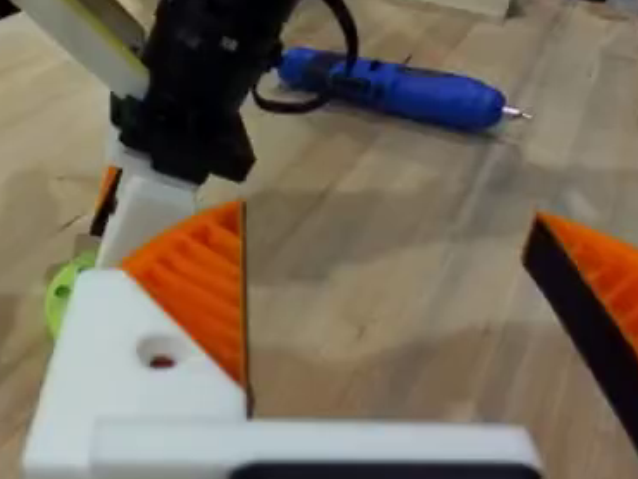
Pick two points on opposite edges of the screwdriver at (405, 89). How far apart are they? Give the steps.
Physical span ≈ 4.3 cm
Edges: (400, 116), (409, 68)
Span in the image = √((409 - 400)² + (116 - 68)²) = 49 px
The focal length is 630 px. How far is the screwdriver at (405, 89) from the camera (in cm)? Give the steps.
Distance from the camera = focal length · physical span / span in the image = 630 · 4.3 / 49 = 55.3 cm
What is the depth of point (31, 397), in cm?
33.2
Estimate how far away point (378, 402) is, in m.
0.339
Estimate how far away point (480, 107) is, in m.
0.539
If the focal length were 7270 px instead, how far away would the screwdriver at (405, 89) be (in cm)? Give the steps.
Distance from the camera = focal length · physical span / span in the image = 7270 · 4.3 / 49 = 638.0 cm
